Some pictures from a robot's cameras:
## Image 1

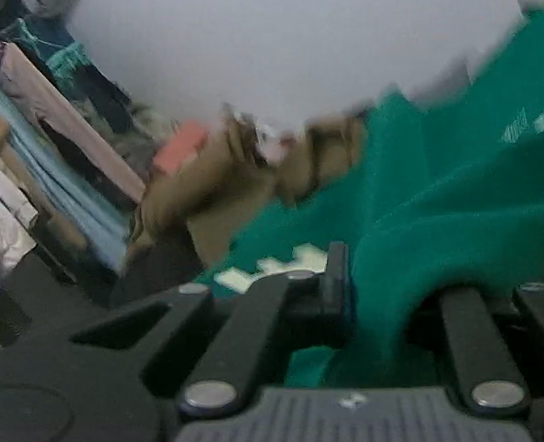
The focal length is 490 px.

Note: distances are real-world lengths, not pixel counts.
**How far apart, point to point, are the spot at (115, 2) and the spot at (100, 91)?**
Around 0.60m

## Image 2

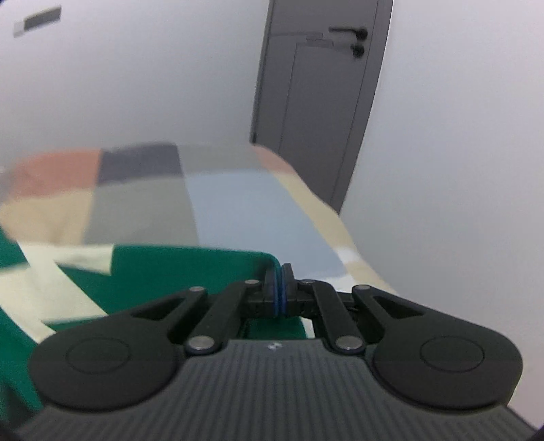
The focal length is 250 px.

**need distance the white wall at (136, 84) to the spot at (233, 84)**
Around 0.61m

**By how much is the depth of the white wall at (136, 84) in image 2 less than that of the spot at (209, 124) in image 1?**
1.37m

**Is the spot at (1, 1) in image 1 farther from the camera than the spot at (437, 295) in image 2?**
Yes

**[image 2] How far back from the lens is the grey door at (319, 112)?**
Around 1.05m

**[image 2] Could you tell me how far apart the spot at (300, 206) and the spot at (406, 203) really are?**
Around 0.50m

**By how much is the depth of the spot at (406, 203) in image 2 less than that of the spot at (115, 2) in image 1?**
1.59m

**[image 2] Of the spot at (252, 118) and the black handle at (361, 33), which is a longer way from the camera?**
The spot at (252, 118)

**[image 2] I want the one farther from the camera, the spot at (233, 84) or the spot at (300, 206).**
The spot at (233, 84)

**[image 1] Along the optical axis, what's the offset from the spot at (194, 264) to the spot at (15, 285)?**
Around 1.21m

